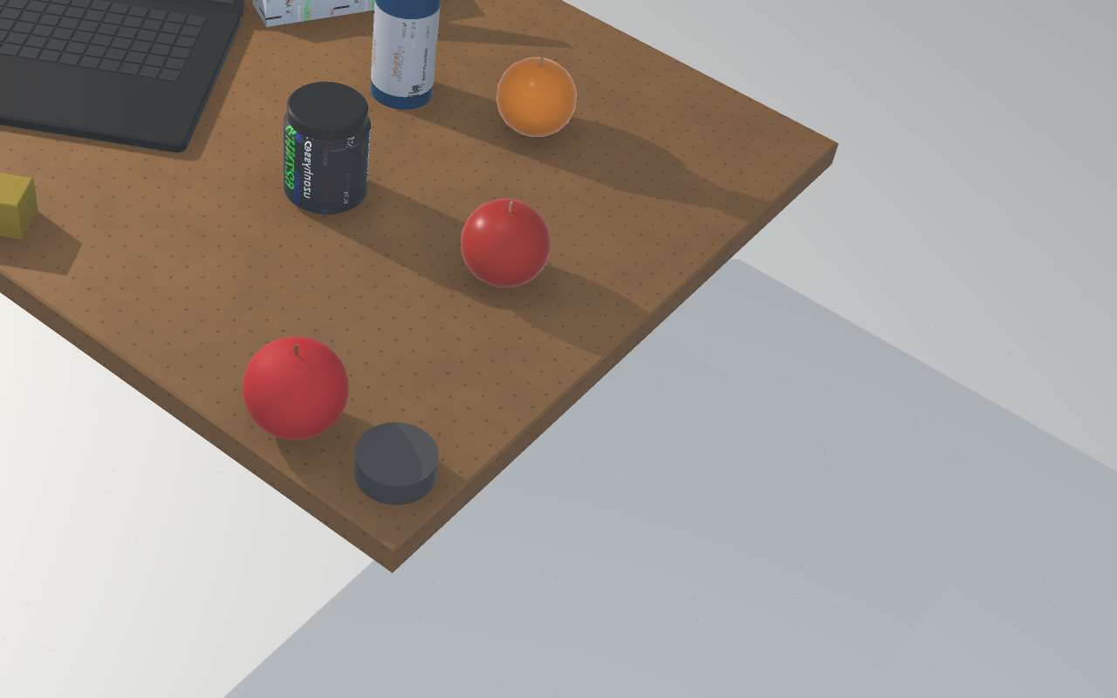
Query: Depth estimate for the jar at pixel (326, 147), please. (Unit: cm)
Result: 128 cm
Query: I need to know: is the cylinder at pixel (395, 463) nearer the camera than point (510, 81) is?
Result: yes
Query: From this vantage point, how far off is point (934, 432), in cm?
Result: 226 cm
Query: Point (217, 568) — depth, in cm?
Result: 192 cm
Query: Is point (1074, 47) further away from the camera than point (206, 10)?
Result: yes
